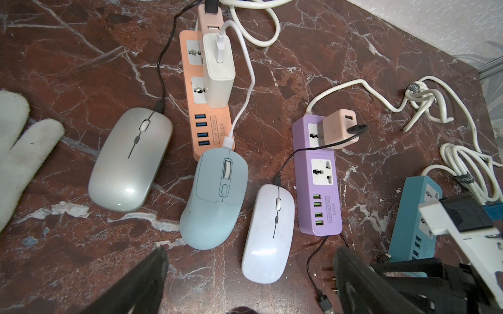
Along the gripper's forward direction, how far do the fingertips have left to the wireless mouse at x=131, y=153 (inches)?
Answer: About 4.1 inches.
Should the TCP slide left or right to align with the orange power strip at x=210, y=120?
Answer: Left, as far as I can tell.
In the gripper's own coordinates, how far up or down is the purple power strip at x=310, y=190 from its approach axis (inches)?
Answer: The gripper's vertical error to the purple power strip at x=310, y=190, expressed in its own frame, is 2.2 inches down.
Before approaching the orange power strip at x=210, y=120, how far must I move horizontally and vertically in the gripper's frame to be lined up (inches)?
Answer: To line the gripper up with the orange power strip at x=210, y=120 in its own frame, it should move 1.9 inches left and 1.1 inches up.
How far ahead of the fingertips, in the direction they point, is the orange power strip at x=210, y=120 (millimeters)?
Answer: 147 millimeters in the pointing direction.
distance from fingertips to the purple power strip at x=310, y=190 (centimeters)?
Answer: The fingertips are 16.3 centimeters from the purple power strip at x=310, y=190.
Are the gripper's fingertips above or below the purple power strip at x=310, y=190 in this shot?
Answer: The gripper's fingertips appear below the purple power strip at x=310, y=190 in the shot.
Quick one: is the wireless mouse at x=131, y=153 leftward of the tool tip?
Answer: yep
